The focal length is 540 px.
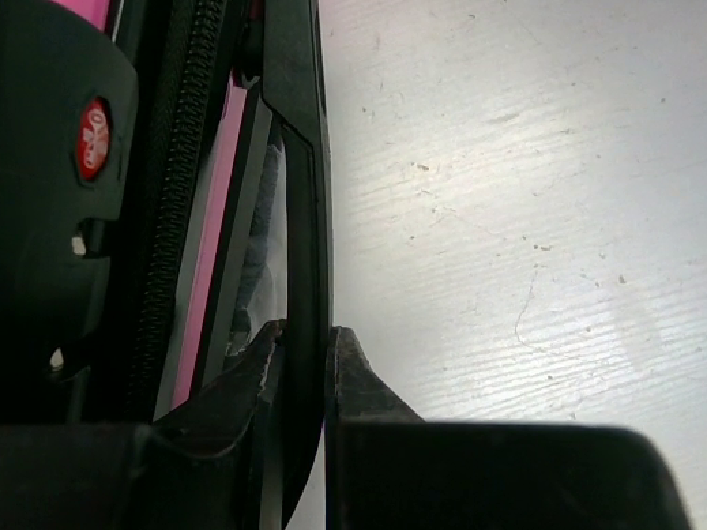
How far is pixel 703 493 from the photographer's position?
0.692ft

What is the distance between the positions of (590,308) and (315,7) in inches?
6.15

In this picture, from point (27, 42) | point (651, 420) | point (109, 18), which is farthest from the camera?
point (651, 420)

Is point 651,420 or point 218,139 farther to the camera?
point 651,420

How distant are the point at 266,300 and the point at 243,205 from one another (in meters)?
0.084

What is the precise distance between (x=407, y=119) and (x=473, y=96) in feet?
0.090

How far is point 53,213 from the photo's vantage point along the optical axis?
0.081 m

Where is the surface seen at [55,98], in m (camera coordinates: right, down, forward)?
(-0.044, -0.024, 0.076)

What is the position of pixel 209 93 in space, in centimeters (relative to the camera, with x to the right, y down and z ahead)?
(-3.2, -3.8, 11.8)

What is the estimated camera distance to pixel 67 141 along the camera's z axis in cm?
8.0

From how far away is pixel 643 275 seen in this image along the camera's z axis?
8.37 inches

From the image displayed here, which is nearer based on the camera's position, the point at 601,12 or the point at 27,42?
the point at 27,42

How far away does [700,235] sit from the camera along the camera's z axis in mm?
212

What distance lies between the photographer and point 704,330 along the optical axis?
0.211 meters

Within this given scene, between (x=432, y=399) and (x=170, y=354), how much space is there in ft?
0.404

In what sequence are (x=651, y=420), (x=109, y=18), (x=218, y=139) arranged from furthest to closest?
(x=651, y=420), (x=218, y=139), (x=109, y=18)

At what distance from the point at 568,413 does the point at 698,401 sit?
5.0 cm

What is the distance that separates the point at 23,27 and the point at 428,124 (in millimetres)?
168

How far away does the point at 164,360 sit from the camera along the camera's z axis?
12.1 centimetres

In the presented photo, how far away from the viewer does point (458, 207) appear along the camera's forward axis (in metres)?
0.217

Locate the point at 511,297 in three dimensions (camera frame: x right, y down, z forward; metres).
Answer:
(0.063, 0.013, 0.215)

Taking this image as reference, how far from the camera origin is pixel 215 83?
0.389 ft

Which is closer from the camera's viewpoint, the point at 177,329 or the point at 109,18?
the point at 109,18
